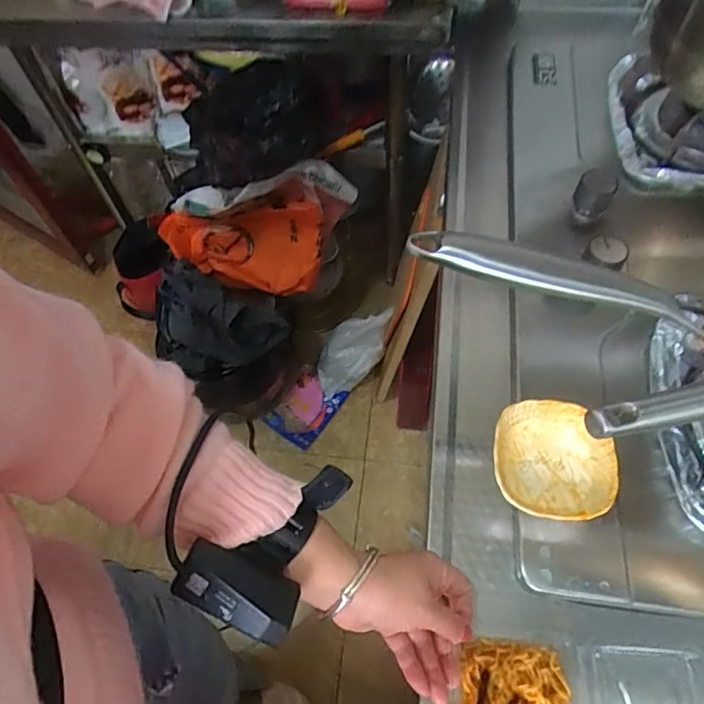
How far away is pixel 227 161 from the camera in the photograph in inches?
41.04

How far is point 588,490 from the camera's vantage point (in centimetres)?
42.3

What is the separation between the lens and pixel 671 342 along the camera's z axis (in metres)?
0.507

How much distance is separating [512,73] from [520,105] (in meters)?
0.041

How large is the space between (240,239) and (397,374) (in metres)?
0.451

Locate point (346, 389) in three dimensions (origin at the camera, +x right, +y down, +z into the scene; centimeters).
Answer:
(-1.5, 9.4, 134.4)

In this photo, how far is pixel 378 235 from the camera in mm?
1330

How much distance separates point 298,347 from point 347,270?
297 millimetres

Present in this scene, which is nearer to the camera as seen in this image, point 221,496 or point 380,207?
point 221,496

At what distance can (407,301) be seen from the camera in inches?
39.53

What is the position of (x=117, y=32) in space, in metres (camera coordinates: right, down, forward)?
(-0.442, -0.601, 1.007)

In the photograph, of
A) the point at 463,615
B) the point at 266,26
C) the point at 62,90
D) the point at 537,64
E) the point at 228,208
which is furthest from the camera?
the point at 62,90

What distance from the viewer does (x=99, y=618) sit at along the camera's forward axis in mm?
343

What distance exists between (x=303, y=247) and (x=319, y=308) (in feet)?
0.717

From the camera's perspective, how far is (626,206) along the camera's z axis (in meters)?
0.600

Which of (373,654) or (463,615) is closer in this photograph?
(463,615)

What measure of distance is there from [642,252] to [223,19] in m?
0.787

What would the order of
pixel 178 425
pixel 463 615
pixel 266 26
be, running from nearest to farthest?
pixel 178 425, pixel 463 615, pixel 266 26

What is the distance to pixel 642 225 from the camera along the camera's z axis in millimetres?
638

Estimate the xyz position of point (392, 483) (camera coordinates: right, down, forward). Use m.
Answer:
(0.095, 0.306, 1.244)

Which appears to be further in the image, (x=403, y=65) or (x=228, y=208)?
(x=228, y=208)

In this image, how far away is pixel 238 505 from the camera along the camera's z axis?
32.9 centimetres

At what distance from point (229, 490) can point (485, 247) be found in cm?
22.6
